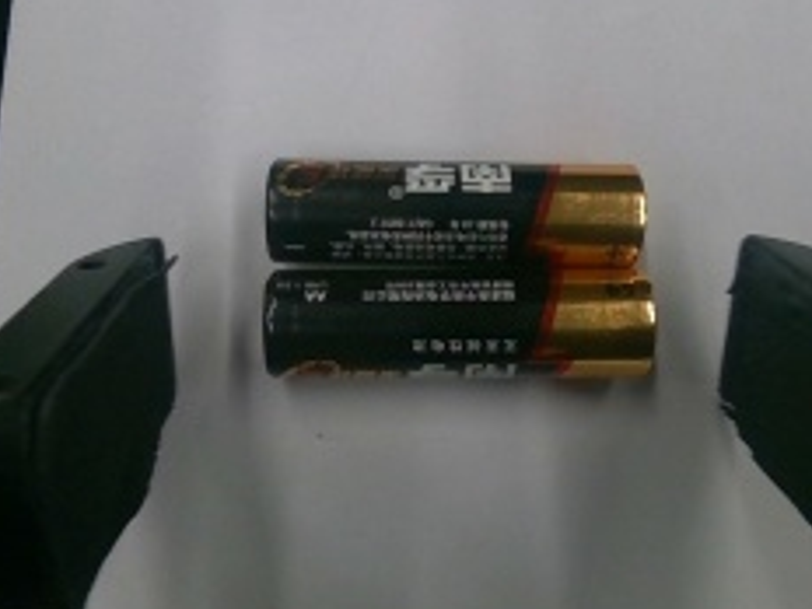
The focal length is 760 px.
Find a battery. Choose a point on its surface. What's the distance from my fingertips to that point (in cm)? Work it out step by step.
Where the fingertips would meet: at (439, 293), depth ≈ 11.2 cm
Battery: at (358, 211), depth ≈ 9.8 cm
Ahead = object depth - fingertip depth = 9.8 - 11.2 = -1.4 cm
Right of the fingertips ≈ -1.2 cm
Down from the fingertips ≈ -1.1 cm
Total distance = √(ahead² + right² + down²) = √((-1.4)² + (-1.2)² + (-1.1)²) = 2.1 cm
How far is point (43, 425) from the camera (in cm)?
6.1
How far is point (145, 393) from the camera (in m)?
0.082
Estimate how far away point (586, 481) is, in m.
0.103
